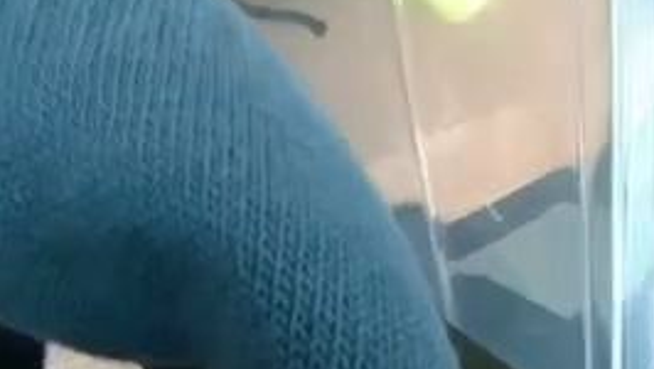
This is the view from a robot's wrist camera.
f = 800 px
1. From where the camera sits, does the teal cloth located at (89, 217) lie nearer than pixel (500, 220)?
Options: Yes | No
Yes
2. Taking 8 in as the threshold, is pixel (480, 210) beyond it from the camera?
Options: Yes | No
Yes
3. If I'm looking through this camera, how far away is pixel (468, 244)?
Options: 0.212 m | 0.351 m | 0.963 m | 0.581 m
0.351 m
